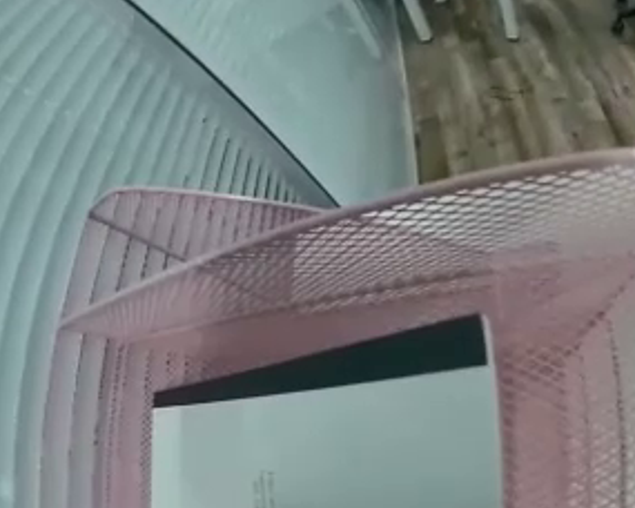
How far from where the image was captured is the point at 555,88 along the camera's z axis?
1.347 m

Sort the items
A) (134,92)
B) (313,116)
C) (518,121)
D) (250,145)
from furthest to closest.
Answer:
(518,121)
(313,116)
(250,145)
(134,92)

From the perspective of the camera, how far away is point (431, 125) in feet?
5.117

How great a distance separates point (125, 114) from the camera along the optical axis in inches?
13.76

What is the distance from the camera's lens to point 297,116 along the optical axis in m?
0.658

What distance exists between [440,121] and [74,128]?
5.111 ft

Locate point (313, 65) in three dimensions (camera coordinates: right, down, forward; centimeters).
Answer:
(-1.5, -44.3, 79.3)

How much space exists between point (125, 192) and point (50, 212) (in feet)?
0.304

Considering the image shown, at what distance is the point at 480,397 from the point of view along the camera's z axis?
5.4 cm

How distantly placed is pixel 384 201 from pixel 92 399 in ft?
0.751

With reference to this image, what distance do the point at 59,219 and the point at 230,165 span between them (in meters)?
0.253

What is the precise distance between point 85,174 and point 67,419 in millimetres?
220

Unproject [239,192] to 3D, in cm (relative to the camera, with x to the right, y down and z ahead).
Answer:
(-10.8, -8.7, 48.3)

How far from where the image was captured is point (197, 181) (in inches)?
16.51

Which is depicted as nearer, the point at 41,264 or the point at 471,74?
the point at 41,264

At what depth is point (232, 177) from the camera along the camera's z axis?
478mm

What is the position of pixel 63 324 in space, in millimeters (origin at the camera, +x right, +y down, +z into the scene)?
(-162, 34, 187)

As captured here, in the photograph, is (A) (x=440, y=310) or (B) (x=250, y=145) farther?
(B) (x=250, y=145)

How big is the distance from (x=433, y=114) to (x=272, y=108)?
124.8 cm

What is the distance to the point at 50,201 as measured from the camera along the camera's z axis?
260mm

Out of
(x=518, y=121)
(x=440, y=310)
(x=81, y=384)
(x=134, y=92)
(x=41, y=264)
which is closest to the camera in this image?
(x=440, y=310)

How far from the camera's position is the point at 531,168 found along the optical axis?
0.255 ft
